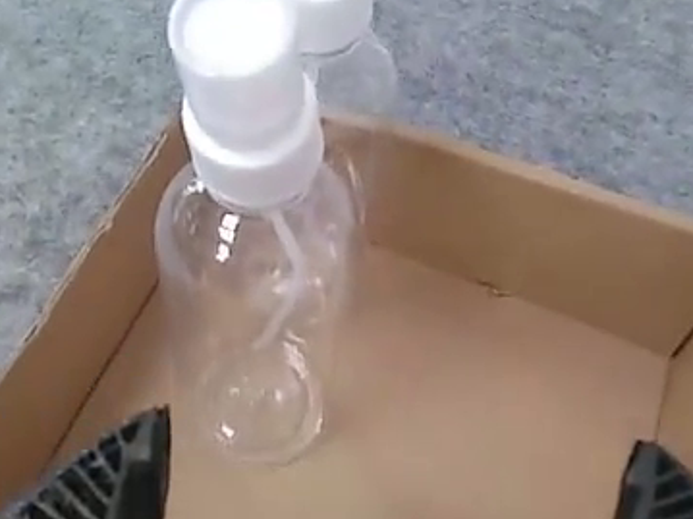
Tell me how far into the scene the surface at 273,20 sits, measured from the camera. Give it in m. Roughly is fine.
That's 0.13 m.

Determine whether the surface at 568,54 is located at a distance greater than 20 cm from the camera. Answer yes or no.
yes

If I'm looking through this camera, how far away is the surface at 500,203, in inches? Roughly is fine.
The depth is 10 in.

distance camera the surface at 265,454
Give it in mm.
Close to 241 mm.

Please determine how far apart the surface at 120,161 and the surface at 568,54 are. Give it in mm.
Somewhere around 183 mm.

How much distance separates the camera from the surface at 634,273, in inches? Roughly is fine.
I'd say 10 in.

